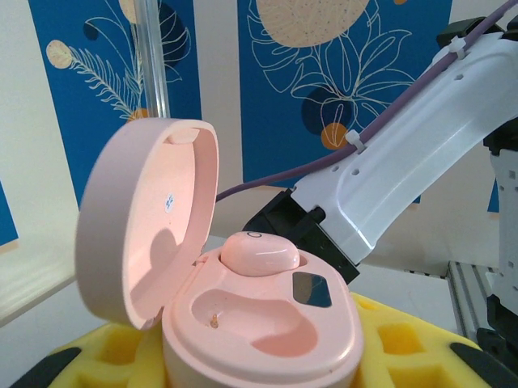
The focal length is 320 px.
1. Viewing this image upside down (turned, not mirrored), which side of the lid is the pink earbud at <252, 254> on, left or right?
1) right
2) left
2
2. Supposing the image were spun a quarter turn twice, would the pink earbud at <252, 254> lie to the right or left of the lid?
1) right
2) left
2
